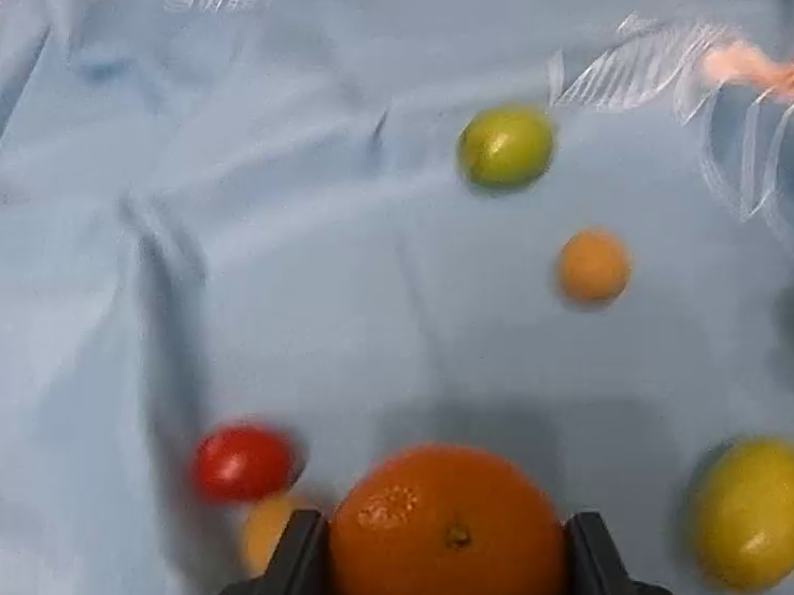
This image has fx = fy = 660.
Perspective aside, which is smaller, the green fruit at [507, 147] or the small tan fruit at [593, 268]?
The small tan fruit.

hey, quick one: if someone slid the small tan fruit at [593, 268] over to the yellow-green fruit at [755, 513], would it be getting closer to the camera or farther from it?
Closer.

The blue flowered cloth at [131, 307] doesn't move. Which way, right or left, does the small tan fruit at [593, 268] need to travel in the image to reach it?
Left.

